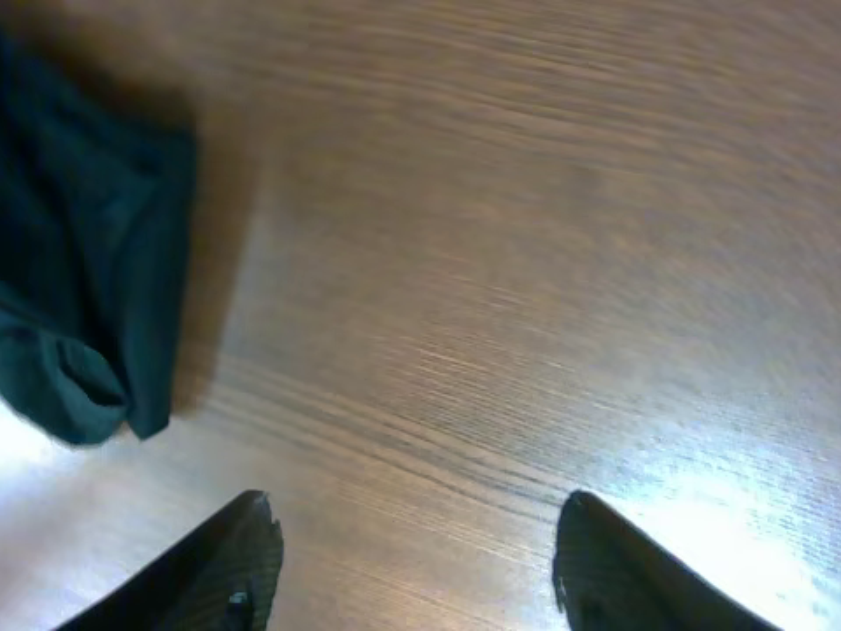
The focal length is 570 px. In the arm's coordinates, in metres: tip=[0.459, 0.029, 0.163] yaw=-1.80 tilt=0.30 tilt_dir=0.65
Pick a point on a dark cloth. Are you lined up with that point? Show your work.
Dark cloth: at (25, 190)
Going straight down, the gripper lands at: (504, 303)
Gap right in the image ≈ -0.218 m
Gap up in the image ≈ 0.050 m
Image right, in the arm's axes = (cos(yaw), sin(yaw)) = (cos(-1.80), sin(-1.80)) = (-0.227, -0.974)
Image up, in the arm's axes = (-sin(yaw), cos(yaw)) = (0.974, -0.227)
Move = gap right × image right + gap up × image up = -0.218 × (-0.227, -0.974) + 0.050 × (0.974, -0.227) = (0.098, 0.201) m
Target = tip + move = (0.459, 0.029) + (0.098, 0.201) = (0.557, 0.230) m
Distance to move = √(0.098² + 0.201²) = 0.224 m
Lined up (within 0.02 m)? 0.224 ≥ 0.02, so no
